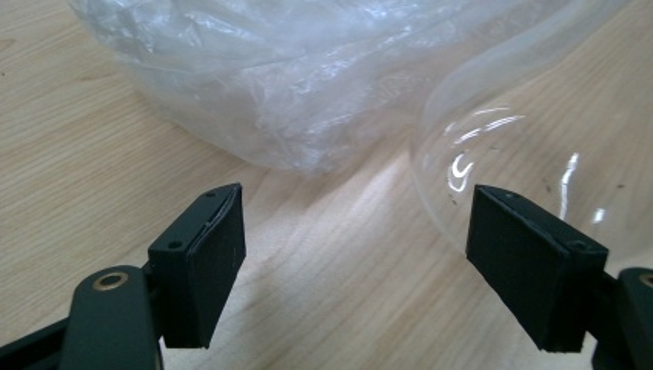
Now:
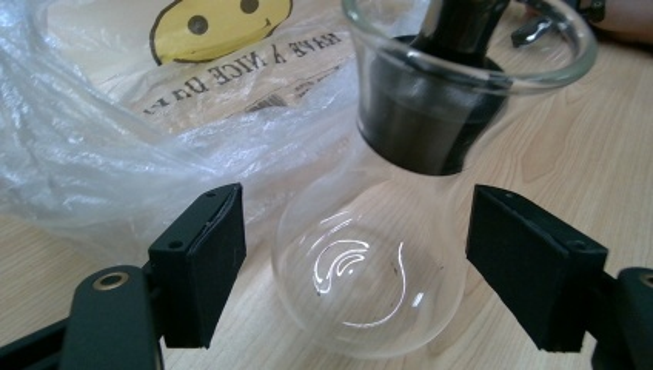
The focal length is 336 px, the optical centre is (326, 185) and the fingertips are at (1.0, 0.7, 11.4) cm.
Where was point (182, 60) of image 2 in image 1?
out of view
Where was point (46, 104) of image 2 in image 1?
out of view
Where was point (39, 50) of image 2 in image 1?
out of view
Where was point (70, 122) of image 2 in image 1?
out of view
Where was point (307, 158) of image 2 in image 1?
[455, 33]
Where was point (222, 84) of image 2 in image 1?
out of view
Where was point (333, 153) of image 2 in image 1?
[485, 33]
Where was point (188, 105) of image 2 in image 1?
out of view
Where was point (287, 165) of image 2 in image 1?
[431, 38]
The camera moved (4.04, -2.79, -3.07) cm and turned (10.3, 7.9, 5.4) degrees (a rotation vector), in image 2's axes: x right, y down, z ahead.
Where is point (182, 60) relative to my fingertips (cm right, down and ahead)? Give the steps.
Same point in image 1: out of view, so can't triangulate
Estimated depth ≈ 27.0 cm
Right of the camera = (x - centre x) * depth / focal length = (182 - 326) * 27.0 / 336 = -11.6 cm
Down from the camera = (y - centre y) * depth / focal length = (60 - 185) * 27.0 / 336 = -10.0 cm
Offset = (right, down, depth) - fingertips = (-11.6, -10.0, 27.0) - (1.0, 0.7, 11.4) = (-12.6, -10.7, 15.6) cm
Between the fingers? no
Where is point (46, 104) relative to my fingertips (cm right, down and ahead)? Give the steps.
Same point in image 1: out of view, so can't triangulate
Estimated depth ≈ 12.2 cm
Right of the camera = (x - centre x) * depth / focal length = (46 - 326) * 12.2 / 336 = -10.2 cm
Down from the camera = (y - centre y) * depth / focal length = (104 - 185) * 12.2 / 336 = -2.9 cm
Offset = (right, down, depth) - fingertips = (-10.2, -2.9, 12.2) - (1.0, 0.7, 11.4) = (-11.2, -3.6, 0.8) cm
Between the fingers? no
